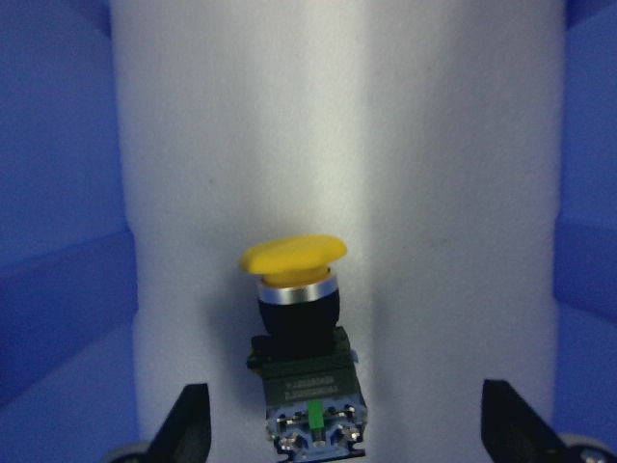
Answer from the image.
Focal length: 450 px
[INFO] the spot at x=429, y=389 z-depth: 7 inches
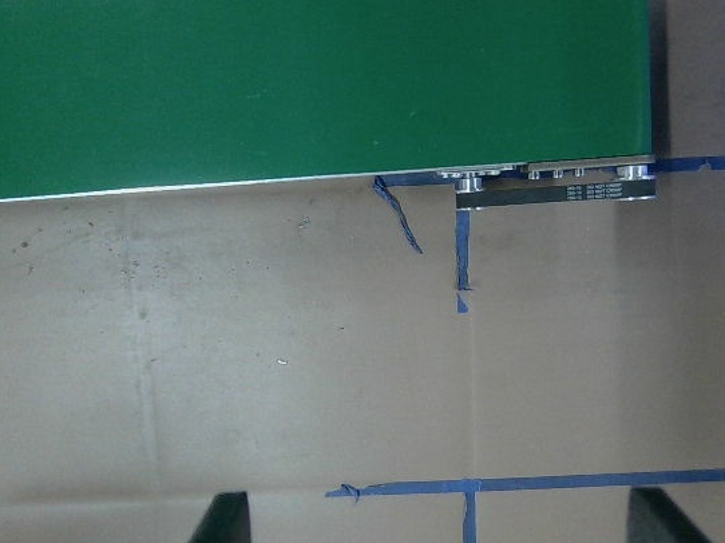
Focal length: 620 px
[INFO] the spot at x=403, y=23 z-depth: 15 inches
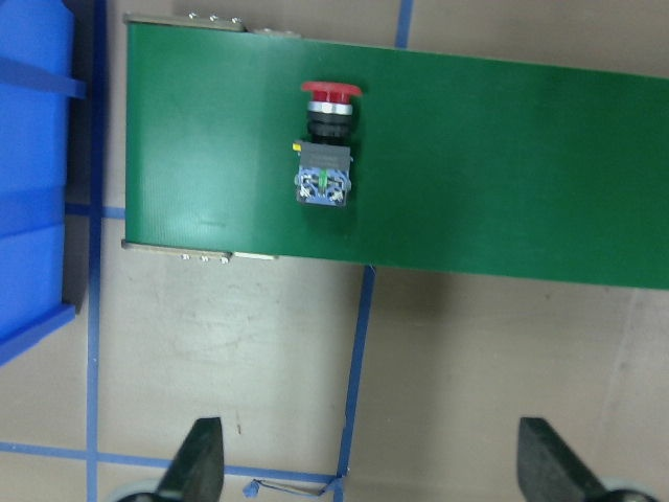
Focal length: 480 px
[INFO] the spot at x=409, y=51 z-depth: 13 inches
